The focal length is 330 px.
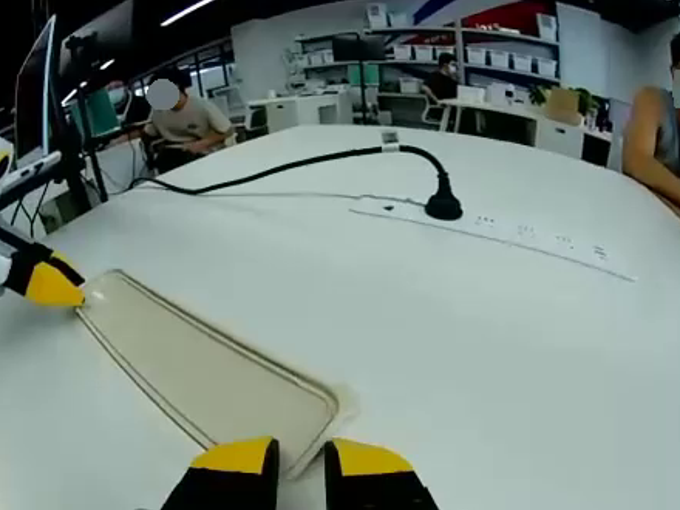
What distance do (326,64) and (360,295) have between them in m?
5.108

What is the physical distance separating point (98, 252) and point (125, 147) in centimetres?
157.8

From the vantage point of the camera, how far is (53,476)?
0.081 m

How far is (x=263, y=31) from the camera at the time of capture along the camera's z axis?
449.6 centimetres

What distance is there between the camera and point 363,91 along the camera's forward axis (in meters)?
3.232

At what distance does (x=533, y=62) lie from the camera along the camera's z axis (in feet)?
10.373

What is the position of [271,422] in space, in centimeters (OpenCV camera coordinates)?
(-2.9, 7.2, 12.5)

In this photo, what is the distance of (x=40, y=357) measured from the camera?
0.150m

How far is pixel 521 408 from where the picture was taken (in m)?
0.123

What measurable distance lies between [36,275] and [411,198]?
359 millimetres

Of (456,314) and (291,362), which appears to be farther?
(456,314)

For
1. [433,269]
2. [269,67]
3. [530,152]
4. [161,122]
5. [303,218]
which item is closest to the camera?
[433,269]

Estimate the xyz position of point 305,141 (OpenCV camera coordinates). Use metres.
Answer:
(-0.073, -0.257, 0.702)

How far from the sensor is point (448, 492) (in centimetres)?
9.4

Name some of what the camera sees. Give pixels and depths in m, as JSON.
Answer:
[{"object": "white power strip", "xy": [507, 224], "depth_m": 0.292}, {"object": "plug", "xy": [444, 206], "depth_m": 0.293}]

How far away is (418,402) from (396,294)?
0.082 m

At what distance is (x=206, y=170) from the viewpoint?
54.7 centimetres

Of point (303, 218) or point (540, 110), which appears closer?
point (303, 218)
